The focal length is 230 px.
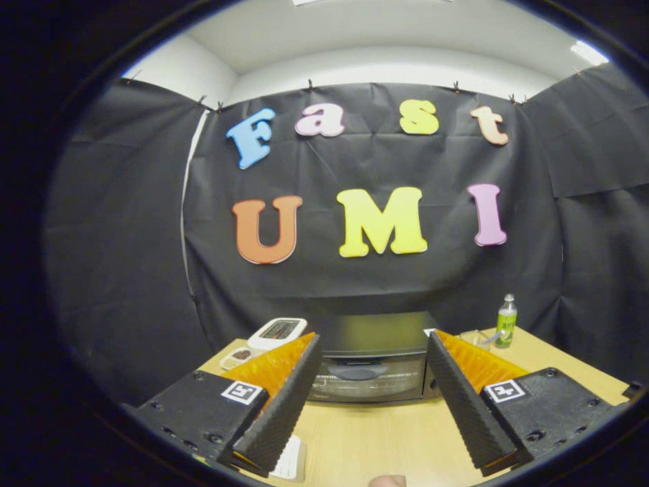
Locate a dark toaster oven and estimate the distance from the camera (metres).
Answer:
[369,363], 0.337 metres

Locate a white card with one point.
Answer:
(290, 458)

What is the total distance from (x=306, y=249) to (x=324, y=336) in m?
0.488

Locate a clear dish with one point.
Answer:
(479, 338)

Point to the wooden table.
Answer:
(378, 433)

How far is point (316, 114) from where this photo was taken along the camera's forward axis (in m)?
1.002

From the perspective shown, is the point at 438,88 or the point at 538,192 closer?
the point at 538,192

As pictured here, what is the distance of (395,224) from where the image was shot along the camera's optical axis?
2.794ft

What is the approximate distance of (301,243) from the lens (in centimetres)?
89.3

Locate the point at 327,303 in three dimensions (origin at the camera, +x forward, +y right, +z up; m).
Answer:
(0.829, 0.005, -0.256)

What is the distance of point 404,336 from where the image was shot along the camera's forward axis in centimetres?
40.0

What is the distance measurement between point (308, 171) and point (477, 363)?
0.987m

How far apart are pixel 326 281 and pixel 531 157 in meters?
1.270

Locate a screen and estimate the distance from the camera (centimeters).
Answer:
(278, 333), 54.1 centimeters

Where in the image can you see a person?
(391, 485)

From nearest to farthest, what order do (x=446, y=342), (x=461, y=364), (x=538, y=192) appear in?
(x=461, y=364), (x=446, y=342), (x=538, y=192)

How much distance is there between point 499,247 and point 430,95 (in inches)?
41.21

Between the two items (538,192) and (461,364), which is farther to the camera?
(538,192)

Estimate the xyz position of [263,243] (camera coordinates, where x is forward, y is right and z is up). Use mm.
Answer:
(917, -252, 4)

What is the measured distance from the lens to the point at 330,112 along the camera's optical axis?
3.233ft

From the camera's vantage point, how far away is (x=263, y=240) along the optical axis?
91.9 cm

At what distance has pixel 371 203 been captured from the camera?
0.886 metres

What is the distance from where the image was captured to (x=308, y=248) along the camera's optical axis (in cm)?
88.5
